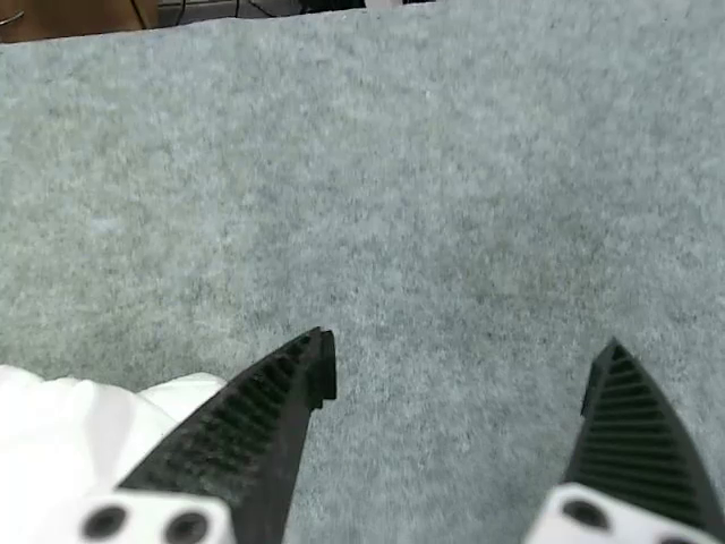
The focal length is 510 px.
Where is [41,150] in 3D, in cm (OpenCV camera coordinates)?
(-15.5, -5.7, 25.5)

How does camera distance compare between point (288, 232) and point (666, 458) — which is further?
point (288, 232)

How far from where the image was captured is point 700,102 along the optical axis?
26.0cm

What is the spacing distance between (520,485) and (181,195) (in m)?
0.199

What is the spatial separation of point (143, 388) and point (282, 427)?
149mm

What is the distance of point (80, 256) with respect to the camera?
24.1cm

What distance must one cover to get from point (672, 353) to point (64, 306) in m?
0.272

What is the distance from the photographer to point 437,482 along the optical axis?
8.42 inches

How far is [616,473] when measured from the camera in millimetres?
88

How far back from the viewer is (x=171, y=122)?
258mm

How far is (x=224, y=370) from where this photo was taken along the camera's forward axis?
0.745 ft

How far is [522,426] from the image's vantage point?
219 mm

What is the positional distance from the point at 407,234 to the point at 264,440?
0.159m

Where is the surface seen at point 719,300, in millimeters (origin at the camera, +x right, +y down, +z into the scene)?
(164, 16, 232)

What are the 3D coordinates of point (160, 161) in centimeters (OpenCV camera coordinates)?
(-9.6, -5.1, 25.3)

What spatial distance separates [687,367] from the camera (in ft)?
0.737

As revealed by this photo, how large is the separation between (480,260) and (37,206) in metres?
0.212

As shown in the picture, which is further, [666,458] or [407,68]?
[407,68]

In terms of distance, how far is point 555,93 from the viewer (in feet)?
0.859

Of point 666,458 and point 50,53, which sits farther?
point 50,53

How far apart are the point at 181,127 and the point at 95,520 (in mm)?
218
